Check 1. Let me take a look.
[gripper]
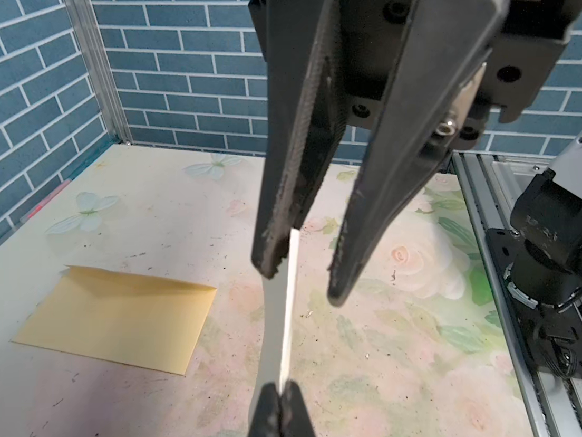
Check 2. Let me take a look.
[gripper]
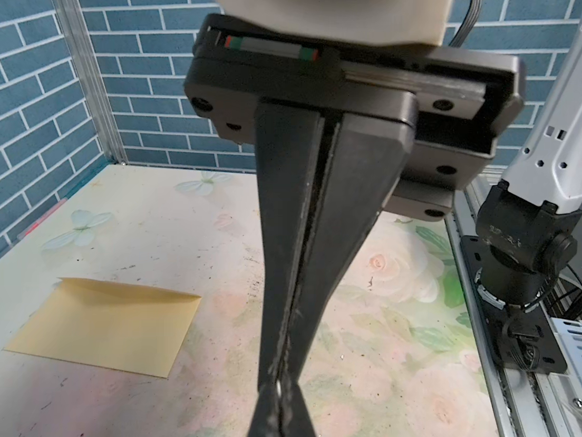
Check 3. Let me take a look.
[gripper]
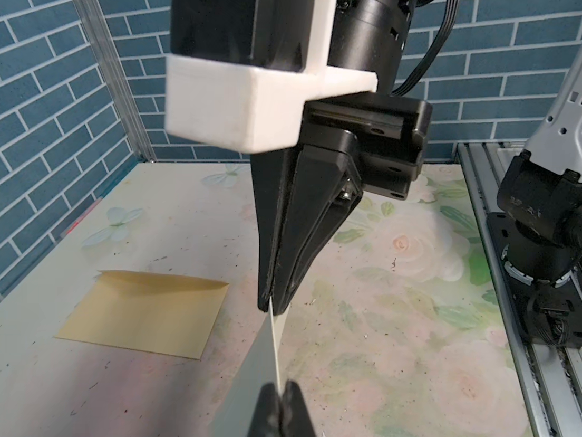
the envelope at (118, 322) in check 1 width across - 4.4 inches
